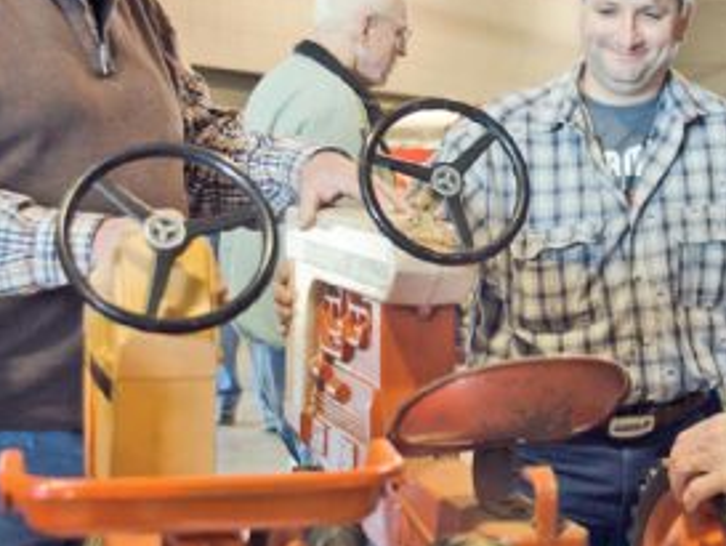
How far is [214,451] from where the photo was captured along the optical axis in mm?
1333

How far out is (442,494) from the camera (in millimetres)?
1695

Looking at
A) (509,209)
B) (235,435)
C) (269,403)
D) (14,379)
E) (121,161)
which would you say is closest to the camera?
(121,161)

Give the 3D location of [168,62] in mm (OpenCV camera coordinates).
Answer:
(-249, -271, 1985)

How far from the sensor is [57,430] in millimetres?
1775

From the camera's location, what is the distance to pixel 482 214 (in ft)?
7.46

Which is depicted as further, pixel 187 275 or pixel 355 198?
pixel 355 198

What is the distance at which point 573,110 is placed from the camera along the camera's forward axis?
232 centimetres

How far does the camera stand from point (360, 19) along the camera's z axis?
161 inches

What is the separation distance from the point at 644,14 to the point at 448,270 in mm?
662

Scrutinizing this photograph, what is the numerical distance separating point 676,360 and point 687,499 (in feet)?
2.09

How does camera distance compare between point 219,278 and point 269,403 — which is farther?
point 269,403

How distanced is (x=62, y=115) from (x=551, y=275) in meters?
0.83

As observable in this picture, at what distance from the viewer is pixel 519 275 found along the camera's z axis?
89.4 inches

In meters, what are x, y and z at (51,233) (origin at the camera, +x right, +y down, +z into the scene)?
(-0.27, -0.04, 1.38)

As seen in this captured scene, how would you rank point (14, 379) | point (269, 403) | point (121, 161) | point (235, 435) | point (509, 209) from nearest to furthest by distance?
point (121, 161), point (14, 379), point (509, 209), point (269, 403), point (235, 435)

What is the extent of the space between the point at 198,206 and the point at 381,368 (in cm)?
37

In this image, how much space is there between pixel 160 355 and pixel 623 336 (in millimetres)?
1061

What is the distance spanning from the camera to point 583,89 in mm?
2387

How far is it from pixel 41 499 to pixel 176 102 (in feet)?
2.90

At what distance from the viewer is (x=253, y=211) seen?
1.26 meters

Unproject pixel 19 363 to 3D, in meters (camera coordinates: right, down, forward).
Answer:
(-0.38, 0.10, 1.76)

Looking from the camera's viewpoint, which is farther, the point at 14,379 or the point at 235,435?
the point at 235,435
